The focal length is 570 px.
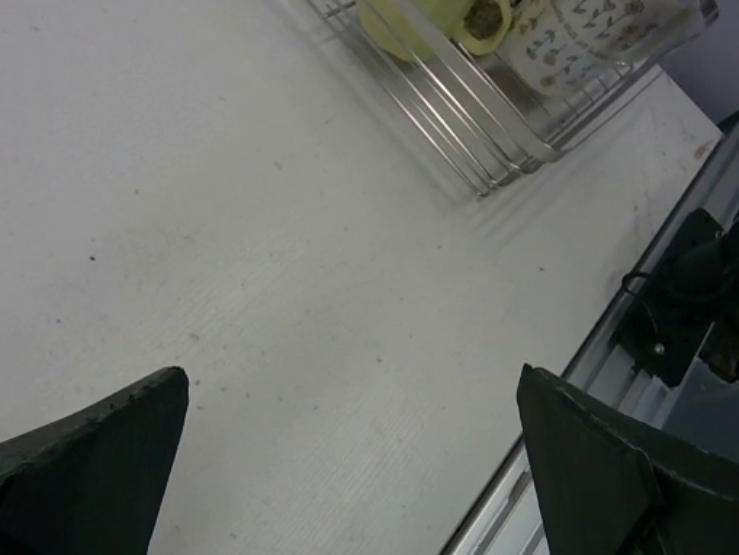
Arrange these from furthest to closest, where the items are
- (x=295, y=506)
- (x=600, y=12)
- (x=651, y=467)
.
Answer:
(x=600, y=12) → (x=295, y=506) → (x=651, y=467)

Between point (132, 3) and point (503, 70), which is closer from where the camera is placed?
point (132, 3)

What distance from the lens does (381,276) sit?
1.381 feet

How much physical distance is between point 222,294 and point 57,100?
17.0cm

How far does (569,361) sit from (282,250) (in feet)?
0.813

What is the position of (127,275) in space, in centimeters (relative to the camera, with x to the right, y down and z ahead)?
(-15.2, -0.1, 35.6)

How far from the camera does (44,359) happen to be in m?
0.322

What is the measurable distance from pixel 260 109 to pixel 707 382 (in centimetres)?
45.1

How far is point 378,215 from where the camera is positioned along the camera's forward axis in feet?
1.444

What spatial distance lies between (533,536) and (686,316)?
244 mm

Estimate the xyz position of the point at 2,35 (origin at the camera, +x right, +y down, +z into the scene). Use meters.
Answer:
(-0.245, -0.161, 0.386)

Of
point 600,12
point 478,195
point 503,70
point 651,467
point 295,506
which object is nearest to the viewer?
point 651,467

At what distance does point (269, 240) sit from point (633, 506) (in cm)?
33.8

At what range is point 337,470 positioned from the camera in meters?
0.357

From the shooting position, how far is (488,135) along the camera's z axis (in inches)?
20.04

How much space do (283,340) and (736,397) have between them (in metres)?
0.420

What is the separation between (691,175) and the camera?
606mm

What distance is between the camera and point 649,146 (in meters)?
0.597

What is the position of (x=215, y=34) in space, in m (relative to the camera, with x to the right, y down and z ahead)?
(-0.119, -0.188, 0.449)

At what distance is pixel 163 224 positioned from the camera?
37.7 centimetres

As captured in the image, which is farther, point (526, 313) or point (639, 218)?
point (639, 218)

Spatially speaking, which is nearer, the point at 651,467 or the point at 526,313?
the point at 651,467

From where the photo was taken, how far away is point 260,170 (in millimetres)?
418
